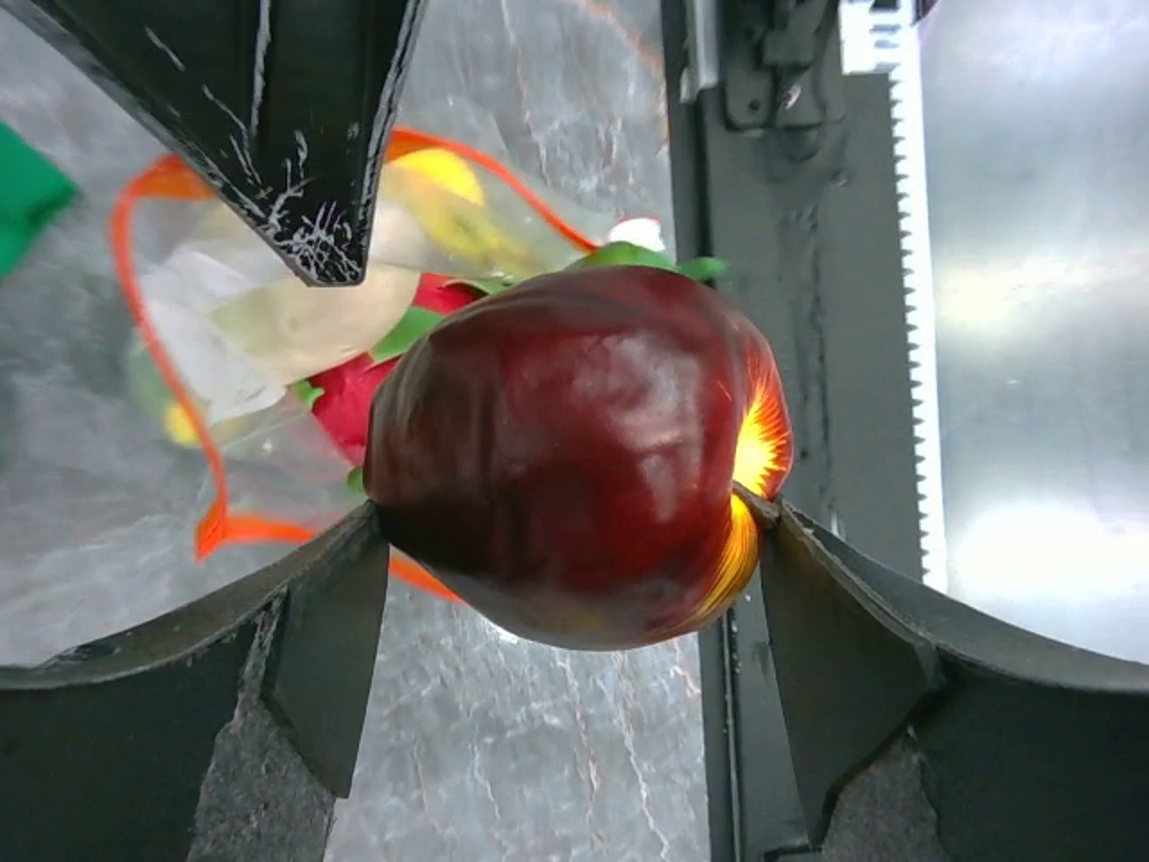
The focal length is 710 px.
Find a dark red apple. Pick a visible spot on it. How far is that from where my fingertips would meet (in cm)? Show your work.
Where the fingertips would meet: at (577, 522), depth ≈ 14.9 cm
Dark red apple: at (564, 435), depth ≈ 11.8 cm
Ahead = object depth - fingertip depth = 11.8 - 14.9 = -3.1 cm
Right of the fingertips ≈ -0.2 cm
Down from the fingertips ≈ -1.8 cm
Distance = sqrt(ahead^2 + right^2 + down^2) = sqrt((-3.1)^2 + (-0.2)^2 + (-1.8)^2) = 3.6 cm
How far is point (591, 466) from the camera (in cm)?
11.7
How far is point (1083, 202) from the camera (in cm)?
41.7
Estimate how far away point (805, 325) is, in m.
0.400
